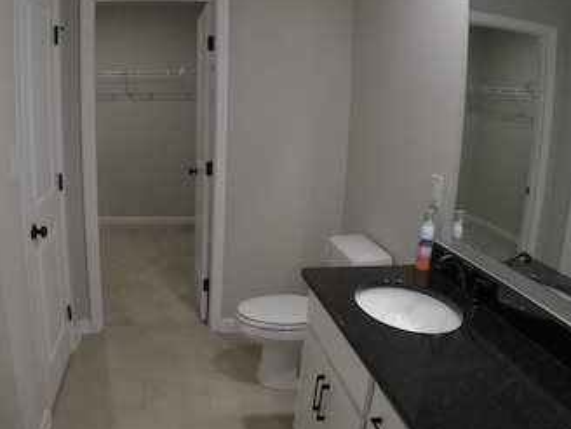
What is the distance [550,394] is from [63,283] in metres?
2.14

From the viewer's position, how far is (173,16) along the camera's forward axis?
4319 mm

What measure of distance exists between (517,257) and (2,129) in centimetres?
180

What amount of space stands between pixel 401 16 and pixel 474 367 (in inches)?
62.0

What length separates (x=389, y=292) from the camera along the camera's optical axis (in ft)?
5.97

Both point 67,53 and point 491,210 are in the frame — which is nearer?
point 491,210

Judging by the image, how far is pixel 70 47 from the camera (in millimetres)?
2258

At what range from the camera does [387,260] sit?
2.29 meters

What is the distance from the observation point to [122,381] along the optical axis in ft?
7.59

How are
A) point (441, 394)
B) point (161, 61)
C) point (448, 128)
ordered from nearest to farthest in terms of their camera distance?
point (441, 394), point (448, 128), point (161, 61)

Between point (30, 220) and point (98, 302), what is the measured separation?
1.16m

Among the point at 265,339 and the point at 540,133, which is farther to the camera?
the point at 265,339

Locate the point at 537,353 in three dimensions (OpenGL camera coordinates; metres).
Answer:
(0.68, -0.40, -1.47)

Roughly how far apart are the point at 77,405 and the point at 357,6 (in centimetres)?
264

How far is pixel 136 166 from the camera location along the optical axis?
468cm

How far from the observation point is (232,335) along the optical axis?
2897mm

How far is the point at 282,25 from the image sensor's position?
2582 millimetres

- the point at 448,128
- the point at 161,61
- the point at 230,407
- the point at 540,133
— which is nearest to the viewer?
the point at 540,133

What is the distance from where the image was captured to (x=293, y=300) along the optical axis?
254 cm

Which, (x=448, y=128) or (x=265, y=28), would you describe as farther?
(x=265, y=28)

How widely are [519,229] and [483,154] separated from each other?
0.97 ft

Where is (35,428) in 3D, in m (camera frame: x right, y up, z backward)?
(-1.09, -0.93, -1.71)

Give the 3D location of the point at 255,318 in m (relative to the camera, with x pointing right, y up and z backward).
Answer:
(-0.19, -0.54, -2.31)
